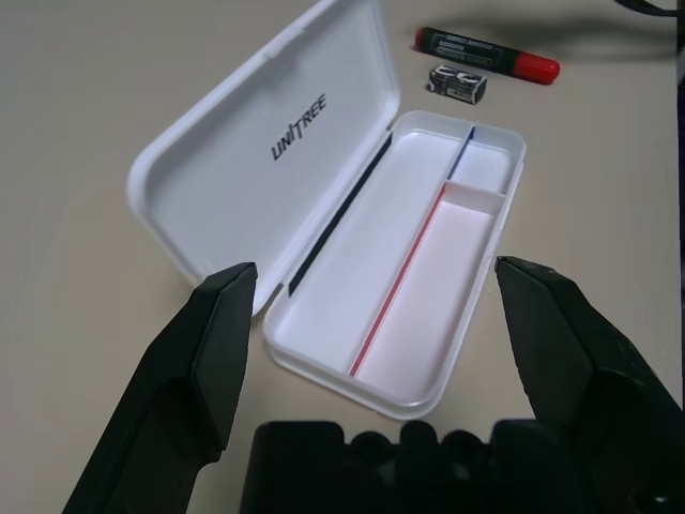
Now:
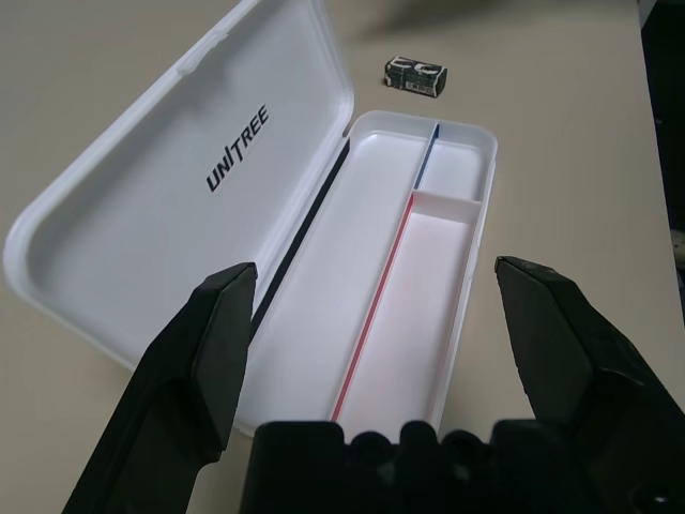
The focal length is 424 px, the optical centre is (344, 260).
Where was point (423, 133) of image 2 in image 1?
[459, 134]
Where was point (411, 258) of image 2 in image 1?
[438, 238]
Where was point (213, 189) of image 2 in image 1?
[276, 158]
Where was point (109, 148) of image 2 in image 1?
[205, 111]
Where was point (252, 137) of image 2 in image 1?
[311, 120]
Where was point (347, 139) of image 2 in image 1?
[390, 133]
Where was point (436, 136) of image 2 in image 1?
[470, 137]
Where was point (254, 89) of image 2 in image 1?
[317, 79]
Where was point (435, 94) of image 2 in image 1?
[473, 101]
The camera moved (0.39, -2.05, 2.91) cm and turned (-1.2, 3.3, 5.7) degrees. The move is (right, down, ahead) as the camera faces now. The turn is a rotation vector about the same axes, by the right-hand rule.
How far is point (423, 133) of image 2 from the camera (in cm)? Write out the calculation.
Match in image 1: (459, 134)
Lens distortion: small
Without the rotation = (459, 134) rotated by (1.2, -3.3, -5.7) degrees = (421, 116)
Shift in y = 116 - 133 = -17 px
Pixels from centre = 116 - 260 = -144 px
Depth = (focal length * move down - pixels from centre * move ahead) / shift = (424 * (-2.05) - (-144) * 2.91) / (-17) = (-869.2 - (-419.04)) / (-17) = -450.16 / (-17) = 26.5 cm
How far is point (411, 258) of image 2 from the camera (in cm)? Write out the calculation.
Match in image 1: (438, 238)
Lens distortion: small
Without the rotation = (438, 238) rotated by (1.2, -3.3, -5.7) degrees = (410, 221)
Shift in y = 221 - 258 = -37 px
Pixels from centre = 221 - 260 = -39 px
Depth = (focal length * move down - pixels from centre * move ahead) / shift = (424 * (-2.05) - (-39) * 2.91) / (-37) = (-869.2 - (-113.49)) / (-37) = -755.71 / (-37) = 20.4 cm
